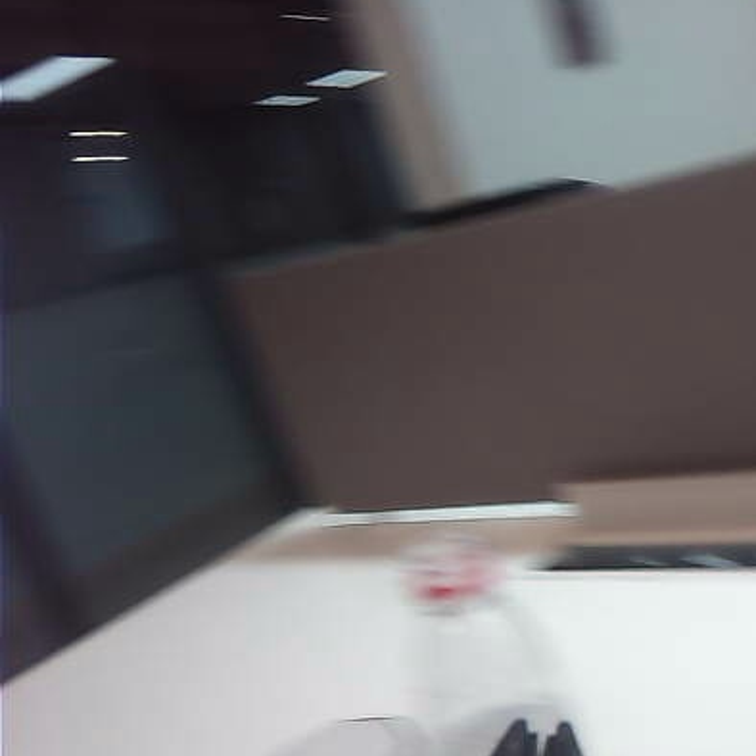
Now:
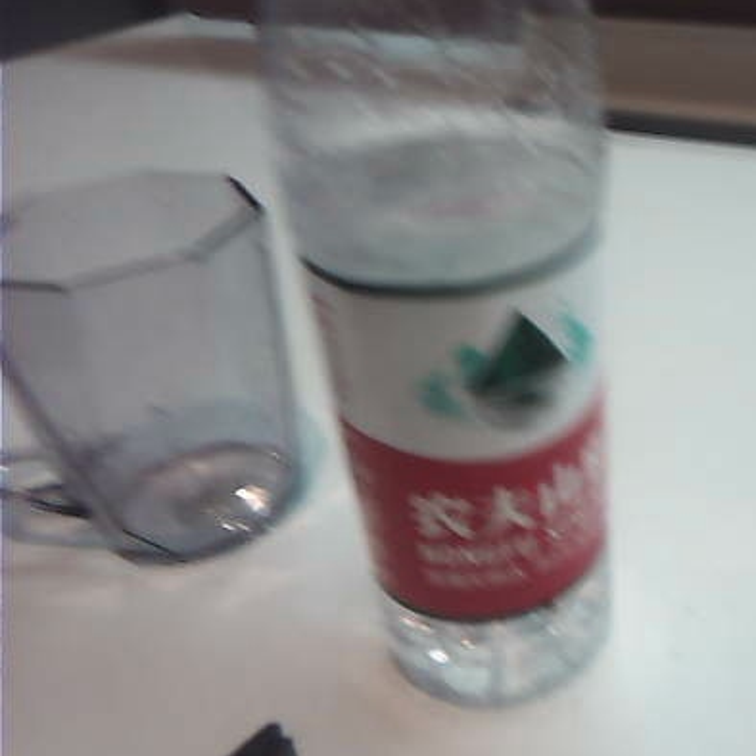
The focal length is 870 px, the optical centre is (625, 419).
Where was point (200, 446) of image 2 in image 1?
out of view
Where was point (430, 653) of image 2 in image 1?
out of view
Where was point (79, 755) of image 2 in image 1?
out of view
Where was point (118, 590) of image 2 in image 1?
out of view
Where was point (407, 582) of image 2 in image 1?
out of view
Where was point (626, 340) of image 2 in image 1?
out of view
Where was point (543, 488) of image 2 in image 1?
out of view
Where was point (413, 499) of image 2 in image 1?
out of view
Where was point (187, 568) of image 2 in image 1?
out of view
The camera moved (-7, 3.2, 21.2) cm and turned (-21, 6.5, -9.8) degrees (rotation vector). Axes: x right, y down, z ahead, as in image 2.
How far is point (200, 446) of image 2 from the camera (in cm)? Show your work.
Match in image 1: out of view, so can't triangulate
Estimated depth ≈ 25.6 cm
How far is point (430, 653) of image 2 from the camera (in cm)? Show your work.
Match in image 1: out of view, so can't triangulate
Estimated depth ≈ 21.9 cm
